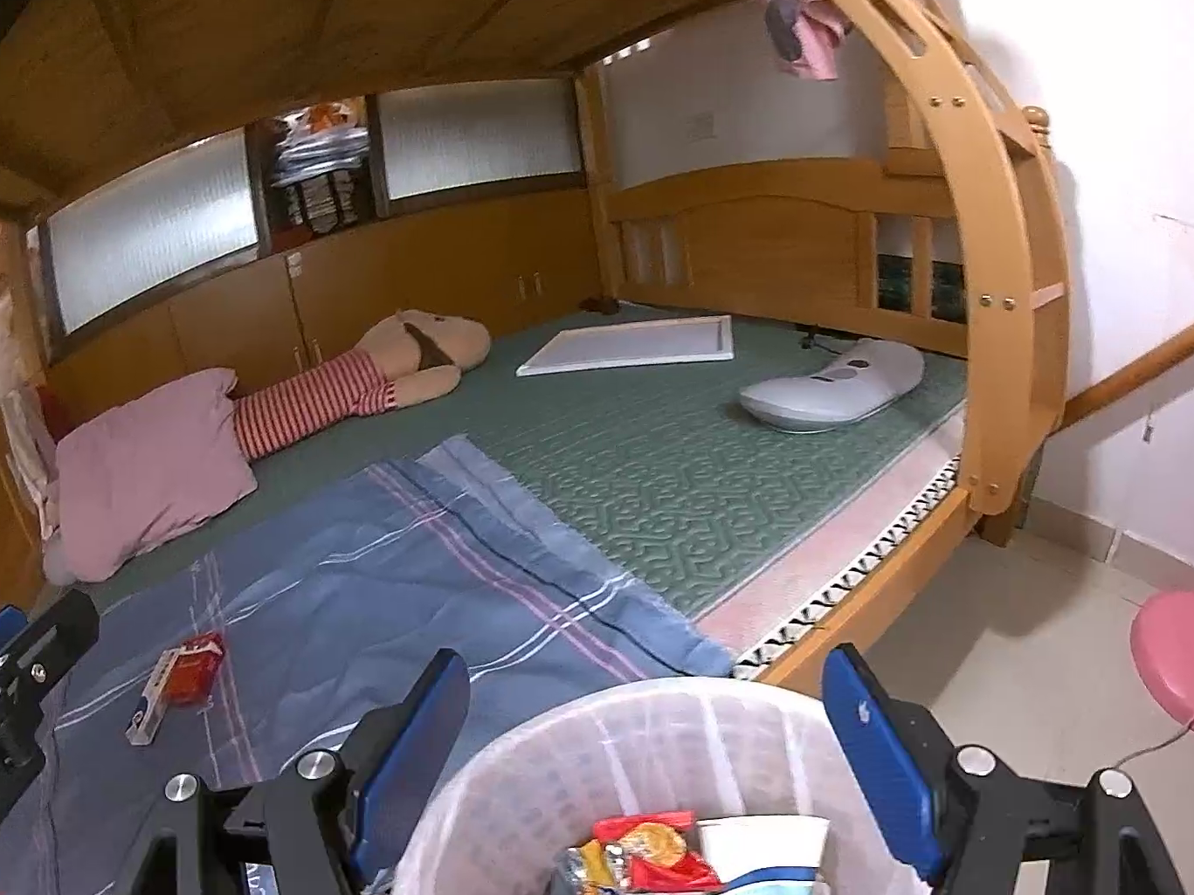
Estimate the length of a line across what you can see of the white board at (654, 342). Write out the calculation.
True size: about 49.2 cm
Edge pixels: (537, 352), (731, 336)
Apparent size = sqrt((731 - 537)^2 + (352 - 336)^2) = 195 px
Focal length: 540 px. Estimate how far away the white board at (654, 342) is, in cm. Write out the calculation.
Distance = focal length * true size / apparent size = 540 * 49.2 / 195 = 136.2 cm
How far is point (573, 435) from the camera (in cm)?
84.9
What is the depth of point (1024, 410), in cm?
54.8
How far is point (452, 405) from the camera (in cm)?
108.0
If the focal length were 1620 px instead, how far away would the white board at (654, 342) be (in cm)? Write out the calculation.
Distance = focal length * true size / apparent size = 1620 * 49.2 / 195 = 408.7 cm
